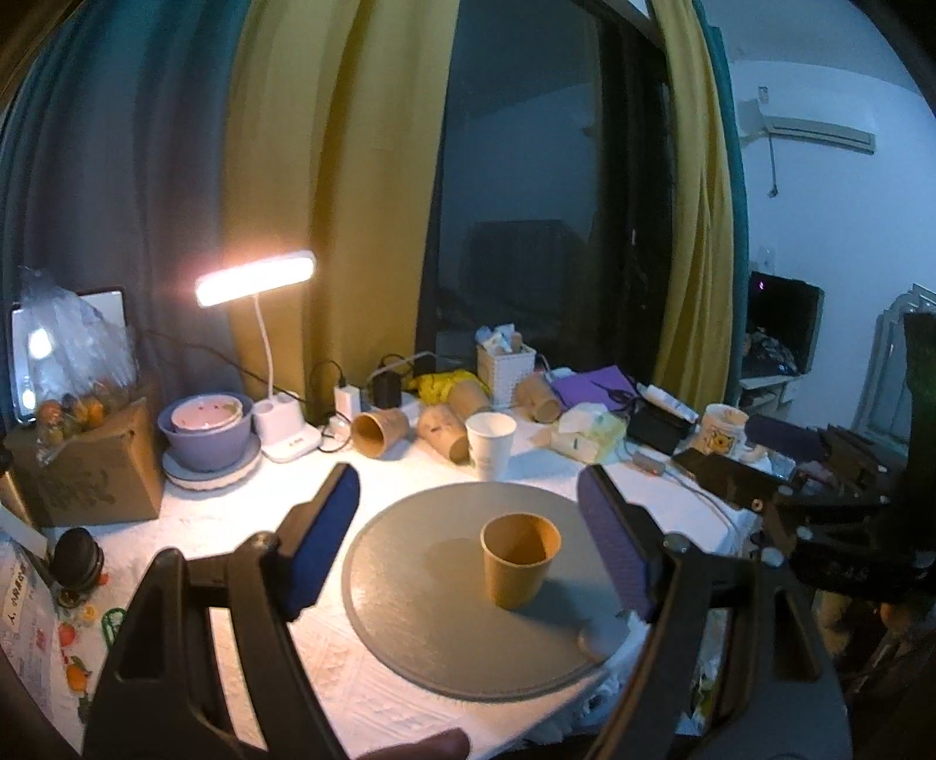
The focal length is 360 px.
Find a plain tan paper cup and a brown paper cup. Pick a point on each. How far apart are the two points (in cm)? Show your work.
Plain tan paper cup: at (521, 545), depth ~ 31.7 cm
Brown paper cup: at (378, 428), depth ~ 57.7 cm
Gap across the image ~ 21.2 cm
Depth gap = 57.7 - 31.7 = 26.0 cm
Distance = sqrt(gap across the image**2 + depth gap**2) = sqrt(21.2**2 + 26.0**2) = 33.5 cm
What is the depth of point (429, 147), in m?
0.515
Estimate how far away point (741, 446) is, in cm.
48.6
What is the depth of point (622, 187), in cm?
108.2
